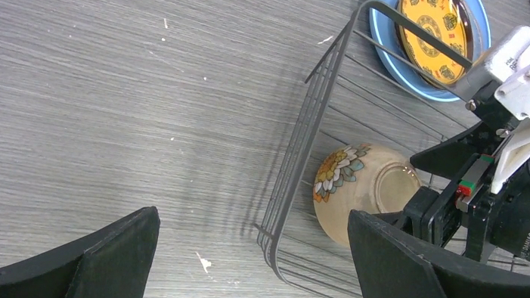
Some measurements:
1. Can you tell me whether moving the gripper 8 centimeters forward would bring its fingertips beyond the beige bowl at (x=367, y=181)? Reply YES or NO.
NO.
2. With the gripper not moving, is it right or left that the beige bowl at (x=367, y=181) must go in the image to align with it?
Left.
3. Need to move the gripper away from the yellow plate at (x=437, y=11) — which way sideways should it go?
Left.
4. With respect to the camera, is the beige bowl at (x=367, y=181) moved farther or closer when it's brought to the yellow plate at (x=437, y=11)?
Farther.
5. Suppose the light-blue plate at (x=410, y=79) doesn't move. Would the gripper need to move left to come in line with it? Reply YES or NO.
NO.
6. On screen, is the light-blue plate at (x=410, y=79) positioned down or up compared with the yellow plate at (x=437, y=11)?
Down.
